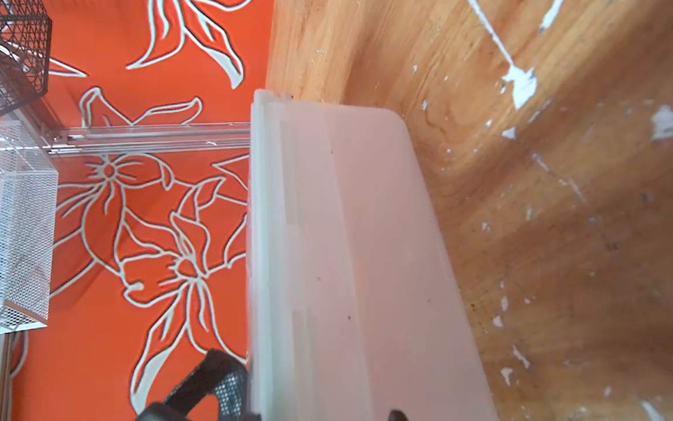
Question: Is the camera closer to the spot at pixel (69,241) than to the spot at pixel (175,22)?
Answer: No

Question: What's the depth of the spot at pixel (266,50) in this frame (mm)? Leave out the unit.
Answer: 619

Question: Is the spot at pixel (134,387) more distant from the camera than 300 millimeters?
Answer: Yes

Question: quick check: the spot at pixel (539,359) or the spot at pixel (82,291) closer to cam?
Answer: spot at pixel (539,359)

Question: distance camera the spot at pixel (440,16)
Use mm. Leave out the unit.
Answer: 160

